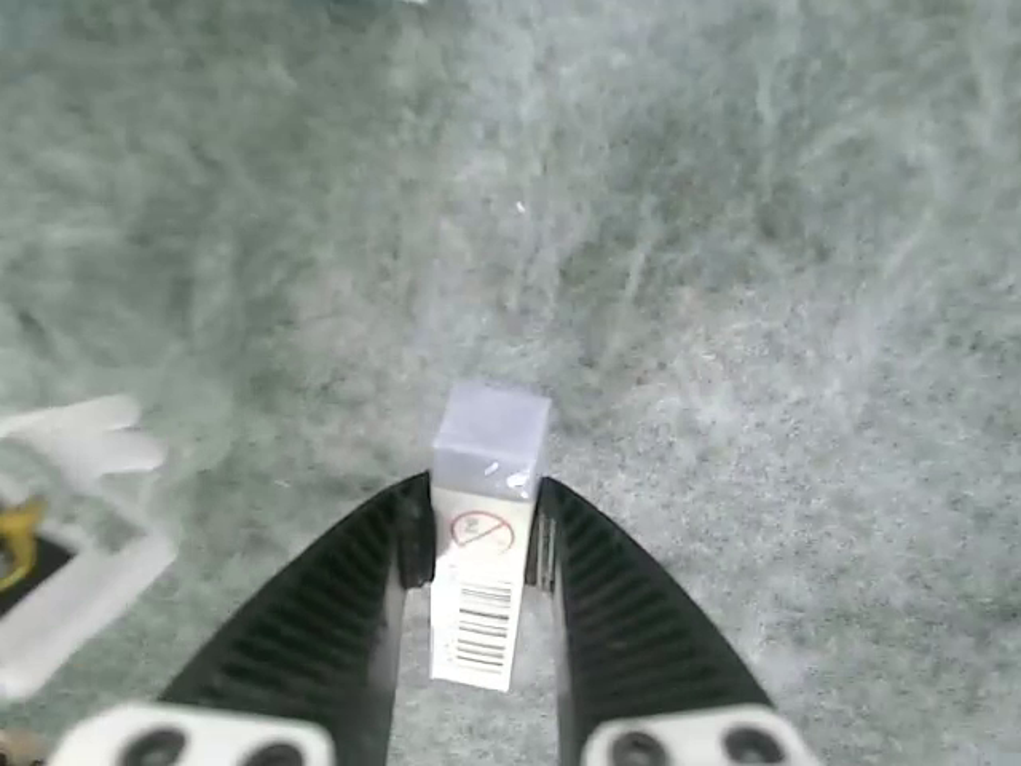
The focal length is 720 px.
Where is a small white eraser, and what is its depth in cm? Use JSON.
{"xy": [487, 447], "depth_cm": 11.9}
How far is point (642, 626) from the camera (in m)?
0.10
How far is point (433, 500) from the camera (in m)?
0.13
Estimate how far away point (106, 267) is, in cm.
15.0
